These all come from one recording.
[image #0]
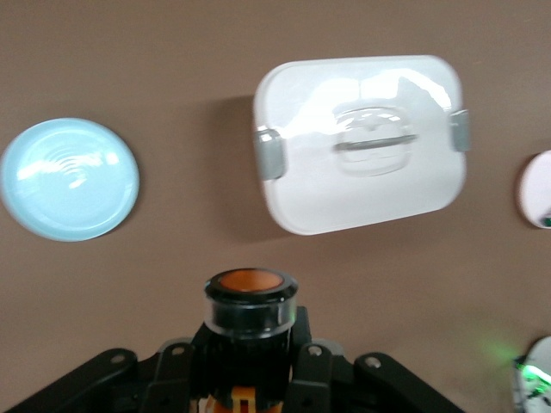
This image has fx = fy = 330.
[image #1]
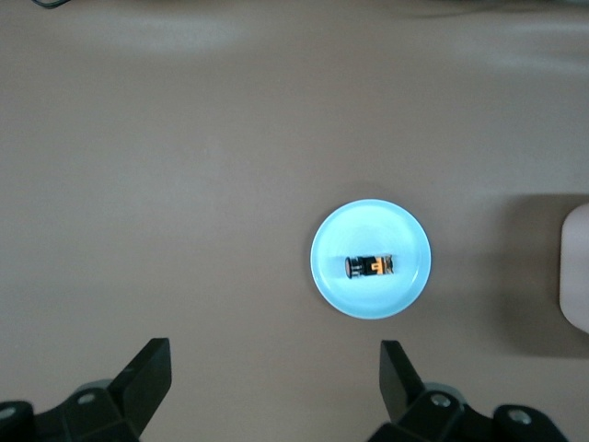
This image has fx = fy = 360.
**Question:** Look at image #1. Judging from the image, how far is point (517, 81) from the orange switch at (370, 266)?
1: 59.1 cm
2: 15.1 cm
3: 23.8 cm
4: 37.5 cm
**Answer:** 4: 37.5 cm

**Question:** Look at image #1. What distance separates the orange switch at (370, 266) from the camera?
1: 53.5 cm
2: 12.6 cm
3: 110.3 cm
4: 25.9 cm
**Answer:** 1: 53.5 cm

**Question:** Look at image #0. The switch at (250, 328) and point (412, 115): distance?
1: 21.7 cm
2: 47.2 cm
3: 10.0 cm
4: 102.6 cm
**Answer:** 2: 47.2 cm

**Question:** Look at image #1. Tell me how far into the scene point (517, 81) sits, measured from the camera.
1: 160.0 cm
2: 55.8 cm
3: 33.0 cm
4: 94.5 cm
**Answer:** 2: 55.8 cm

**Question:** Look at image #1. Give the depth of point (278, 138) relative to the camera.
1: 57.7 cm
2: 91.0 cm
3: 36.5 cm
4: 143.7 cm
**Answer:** 1: 57.7 cm

